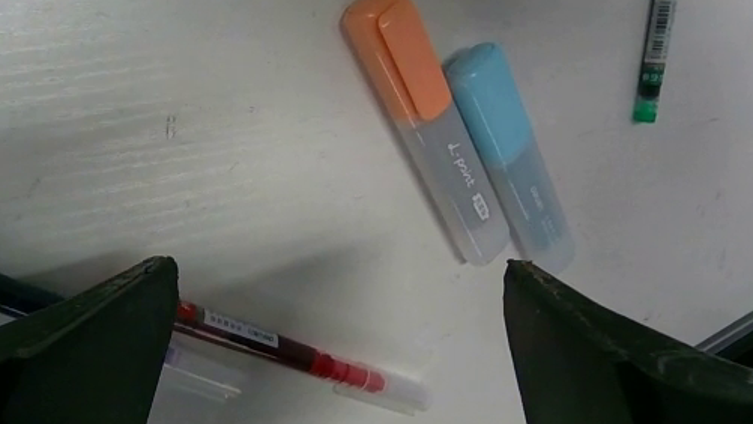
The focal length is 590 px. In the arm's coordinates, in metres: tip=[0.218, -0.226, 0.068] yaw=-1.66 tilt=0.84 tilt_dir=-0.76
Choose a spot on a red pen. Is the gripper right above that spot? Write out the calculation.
Red pen: at (295, 358)
Going straight down, the gripper lands at: (247, 220)
Error right in the picture ≈ 0.013 m
Error up in the picture ≈ -0.052 m
Picture right, in the arm's axes = (cos(yaw), sin(yaw)) = (cos(-1.66), sin(-1.66)) = (-0.089, -0.996)
Picture up, in the arm's axes = (-sin(yaw), cos(yaw)) = (0.996, -0.089)
Move = error right * picture right + error up * picture up = 0.013 * (-0.089, -0.996) + (-0.052) * (0.996, -0.089) = (-0.053, -0.008) m
Goal = tip + move = (0.218, -0.226) + (-0.053, -0.008) = (0.165, -0.234) m
Length of the move = sqrt((-0.053)^2 + (-0.008)^2) = 0.054 m
Lined up (within 0.02 m)? 0.054 >= 0.02, so no
